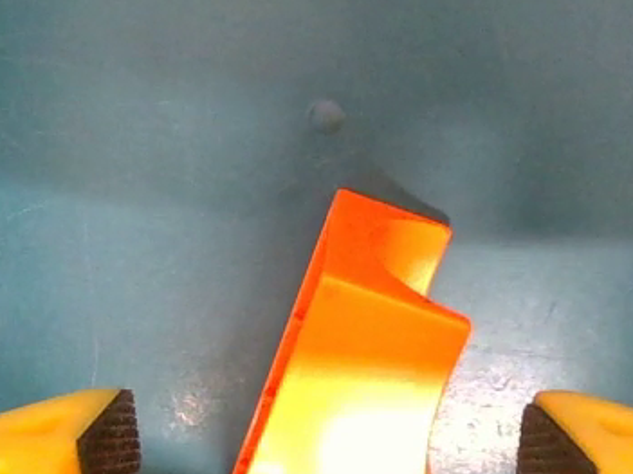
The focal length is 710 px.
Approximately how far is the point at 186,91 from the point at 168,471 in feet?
0.237

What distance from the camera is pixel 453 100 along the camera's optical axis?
0.104 metres

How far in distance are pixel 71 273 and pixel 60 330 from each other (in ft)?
0.039

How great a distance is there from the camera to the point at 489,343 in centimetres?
11.9

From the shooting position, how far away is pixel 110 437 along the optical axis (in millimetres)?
87

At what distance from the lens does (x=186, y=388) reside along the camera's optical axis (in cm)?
12.9

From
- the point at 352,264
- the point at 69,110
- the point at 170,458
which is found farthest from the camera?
the point at 170,458

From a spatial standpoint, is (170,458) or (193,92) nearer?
(193,92)

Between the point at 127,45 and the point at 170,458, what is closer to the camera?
the point at 127,45

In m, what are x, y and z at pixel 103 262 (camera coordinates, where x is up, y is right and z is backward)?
(-0.004, -0.036, -0.121)

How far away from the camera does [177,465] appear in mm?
136

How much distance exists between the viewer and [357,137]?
108 millimetres

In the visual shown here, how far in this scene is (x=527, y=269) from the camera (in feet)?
0.372

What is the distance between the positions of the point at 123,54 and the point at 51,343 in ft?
0.178

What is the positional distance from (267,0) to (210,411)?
73 mm

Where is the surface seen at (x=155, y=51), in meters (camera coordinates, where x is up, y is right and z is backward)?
(0.028, -0.025, -0.106)

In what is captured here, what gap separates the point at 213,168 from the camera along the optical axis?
0.370 ft

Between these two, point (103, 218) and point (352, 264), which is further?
point (103, 218)

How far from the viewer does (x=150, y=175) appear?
11.4 centimetres

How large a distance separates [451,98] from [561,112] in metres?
0.016

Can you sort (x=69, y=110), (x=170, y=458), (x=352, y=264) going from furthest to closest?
1. (x=170, y=458)
2. (x=69, y=110)
3. (x=352, y=264)

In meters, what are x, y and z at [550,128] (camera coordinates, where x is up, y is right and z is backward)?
(0.016, 0.035, -0.104)

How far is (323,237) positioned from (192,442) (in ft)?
0.167
